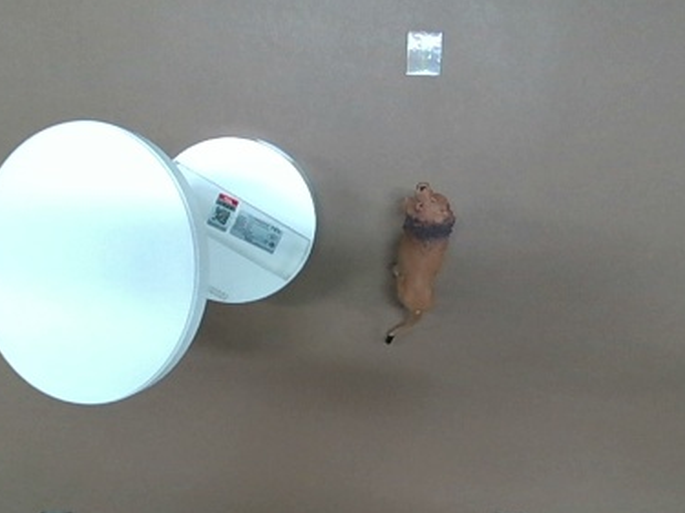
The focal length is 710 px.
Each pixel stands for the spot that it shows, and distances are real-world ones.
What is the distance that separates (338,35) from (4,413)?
0.392 m

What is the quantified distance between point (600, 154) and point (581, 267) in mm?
85

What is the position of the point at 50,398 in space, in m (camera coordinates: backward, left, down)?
(-0.555, 0.232, 0.113)

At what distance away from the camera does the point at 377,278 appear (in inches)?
21.15

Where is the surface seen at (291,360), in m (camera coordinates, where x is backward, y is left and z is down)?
(-0.549, 0.040, 0.081)

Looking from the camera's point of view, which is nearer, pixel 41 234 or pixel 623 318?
pixel 41 234

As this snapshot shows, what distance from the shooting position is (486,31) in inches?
19.80

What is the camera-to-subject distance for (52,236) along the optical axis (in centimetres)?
28.6

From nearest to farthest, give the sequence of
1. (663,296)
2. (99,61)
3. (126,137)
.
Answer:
(126,137)
(99,61)
(663,296)

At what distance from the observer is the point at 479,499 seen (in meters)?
0.572

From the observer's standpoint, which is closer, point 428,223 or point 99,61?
point 428,223

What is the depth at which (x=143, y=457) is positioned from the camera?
56.5 centimetres

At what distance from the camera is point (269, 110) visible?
512 millimetres

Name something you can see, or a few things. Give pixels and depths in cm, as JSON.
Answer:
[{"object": "lion", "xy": [422, 258], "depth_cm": 47.6}]

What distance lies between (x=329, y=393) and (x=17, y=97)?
0.321m

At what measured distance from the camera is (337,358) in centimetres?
54.9

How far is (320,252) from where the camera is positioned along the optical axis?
53.3 cm

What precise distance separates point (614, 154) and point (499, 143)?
8.5 centimetres
